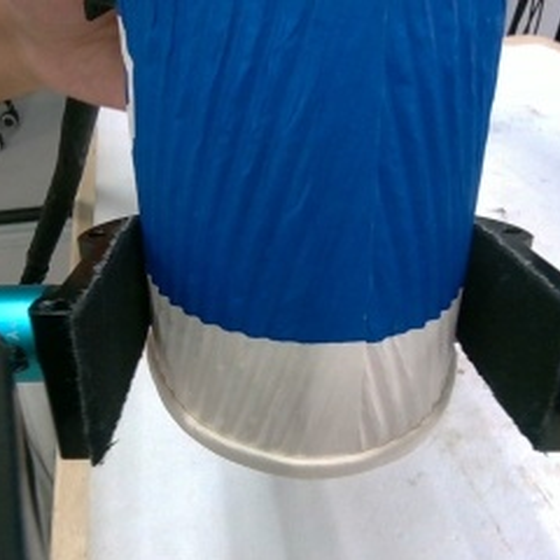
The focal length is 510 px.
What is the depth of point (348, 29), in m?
0.064
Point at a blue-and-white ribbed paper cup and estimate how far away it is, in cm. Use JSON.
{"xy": [311, 103], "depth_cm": 6.8}
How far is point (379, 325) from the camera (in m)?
0.083
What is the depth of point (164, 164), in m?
0.081
